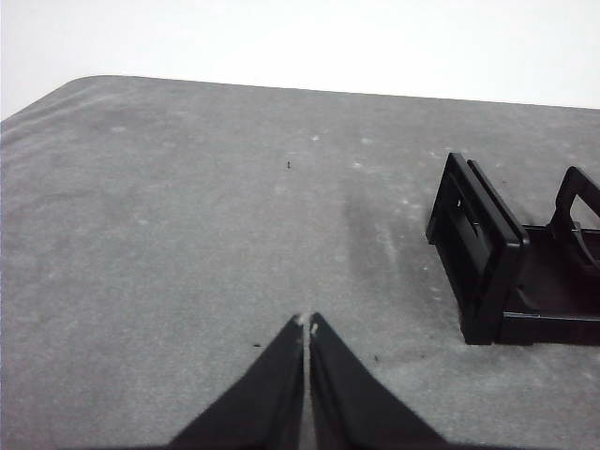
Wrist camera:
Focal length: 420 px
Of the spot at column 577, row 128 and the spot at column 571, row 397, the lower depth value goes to the spot at column 571, row 397.
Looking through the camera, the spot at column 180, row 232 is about 354 mm away.
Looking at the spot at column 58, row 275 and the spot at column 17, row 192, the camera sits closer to the spot at column 58, row 275.
